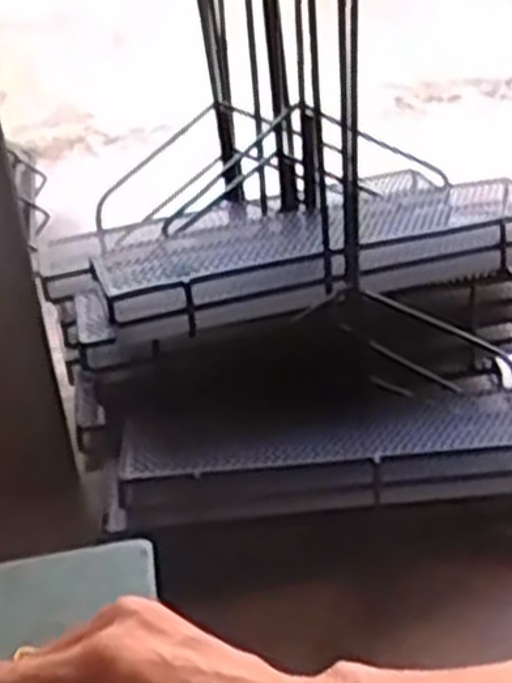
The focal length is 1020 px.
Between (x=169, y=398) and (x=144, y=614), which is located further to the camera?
(x=169, y=398)

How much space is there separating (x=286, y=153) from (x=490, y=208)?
345mm

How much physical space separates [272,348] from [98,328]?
0.745 feet

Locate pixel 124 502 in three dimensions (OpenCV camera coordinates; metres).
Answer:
(-0.157, 0.193, 1.260)

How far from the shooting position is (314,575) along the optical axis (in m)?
1.365

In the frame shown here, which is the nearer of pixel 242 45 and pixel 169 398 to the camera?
pixel 169 398

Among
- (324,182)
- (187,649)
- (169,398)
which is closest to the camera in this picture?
(187,649)

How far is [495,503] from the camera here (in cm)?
137.4

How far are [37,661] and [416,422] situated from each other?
1020mm

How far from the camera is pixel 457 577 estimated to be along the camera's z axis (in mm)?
1402

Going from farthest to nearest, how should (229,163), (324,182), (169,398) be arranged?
(229,163) > (324,182) > (169,398)

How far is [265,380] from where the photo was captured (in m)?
1.359

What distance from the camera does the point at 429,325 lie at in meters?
1.379

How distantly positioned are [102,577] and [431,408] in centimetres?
79.5

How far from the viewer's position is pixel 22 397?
1.549 meters

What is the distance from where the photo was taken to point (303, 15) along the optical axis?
1.339 m

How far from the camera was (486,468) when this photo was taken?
126.9cm

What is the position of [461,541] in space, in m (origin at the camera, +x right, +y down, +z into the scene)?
(0.285, 0.276, 1.407)

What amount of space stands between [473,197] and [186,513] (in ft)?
2.266

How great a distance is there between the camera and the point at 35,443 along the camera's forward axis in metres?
1.582

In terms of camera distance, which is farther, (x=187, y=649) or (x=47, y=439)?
(x=47, y=439)

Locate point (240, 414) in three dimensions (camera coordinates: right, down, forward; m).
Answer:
(-0.019, 0.096, 1.355)

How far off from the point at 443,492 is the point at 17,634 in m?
0.776
